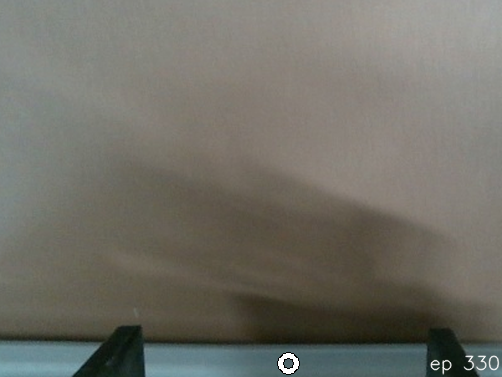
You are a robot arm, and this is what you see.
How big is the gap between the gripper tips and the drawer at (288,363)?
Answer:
22 millimetres.
